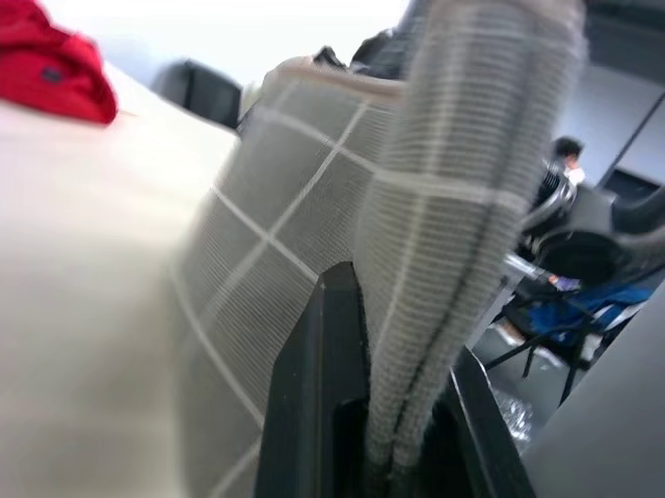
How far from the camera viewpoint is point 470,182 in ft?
0.191

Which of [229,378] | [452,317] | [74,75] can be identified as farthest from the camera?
[74,75]

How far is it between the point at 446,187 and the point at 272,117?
0.383 ft

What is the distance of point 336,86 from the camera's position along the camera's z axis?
141mm

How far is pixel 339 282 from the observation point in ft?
0.241

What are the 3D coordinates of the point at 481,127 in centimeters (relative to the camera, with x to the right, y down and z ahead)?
(2.2, -1.8, 5.9)

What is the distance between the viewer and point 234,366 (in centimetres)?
11.7

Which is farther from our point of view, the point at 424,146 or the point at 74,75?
the point at 74,75

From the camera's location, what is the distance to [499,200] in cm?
5.8

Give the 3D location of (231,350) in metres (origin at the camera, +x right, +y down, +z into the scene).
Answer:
(-0.029, 0.029, 0.120)

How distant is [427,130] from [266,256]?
74 mm

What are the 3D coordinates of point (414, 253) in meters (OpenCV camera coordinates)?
(0.012, 0.000, 0.059)

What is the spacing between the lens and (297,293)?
114 millimetres

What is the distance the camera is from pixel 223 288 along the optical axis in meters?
0.132

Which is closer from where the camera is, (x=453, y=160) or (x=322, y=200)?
(x=453, y=160)

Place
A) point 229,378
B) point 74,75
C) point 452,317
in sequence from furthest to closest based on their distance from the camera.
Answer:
point 74,75 > point 229,378 > point 452,317

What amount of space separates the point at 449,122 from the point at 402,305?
0.028 metres

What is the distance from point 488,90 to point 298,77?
4.48 inches

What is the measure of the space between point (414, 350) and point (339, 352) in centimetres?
1.1

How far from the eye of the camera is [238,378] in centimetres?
11.6

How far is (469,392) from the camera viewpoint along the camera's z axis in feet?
0.198

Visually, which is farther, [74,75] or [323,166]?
[74,75]
